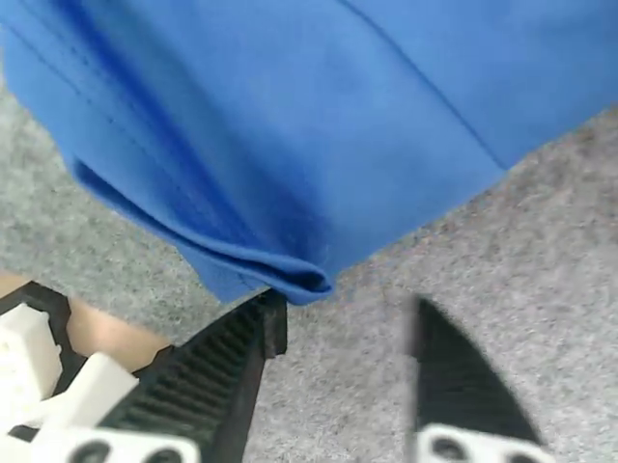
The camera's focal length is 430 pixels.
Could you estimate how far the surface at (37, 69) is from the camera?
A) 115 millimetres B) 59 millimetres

A

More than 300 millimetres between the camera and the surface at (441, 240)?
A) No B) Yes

A

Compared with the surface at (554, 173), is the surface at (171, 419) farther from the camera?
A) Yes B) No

B

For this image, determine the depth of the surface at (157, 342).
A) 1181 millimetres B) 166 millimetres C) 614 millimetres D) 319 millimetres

B

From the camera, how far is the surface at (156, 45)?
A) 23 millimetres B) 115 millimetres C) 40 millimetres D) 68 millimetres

B

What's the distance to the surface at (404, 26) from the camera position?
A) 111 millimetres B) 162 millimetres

A

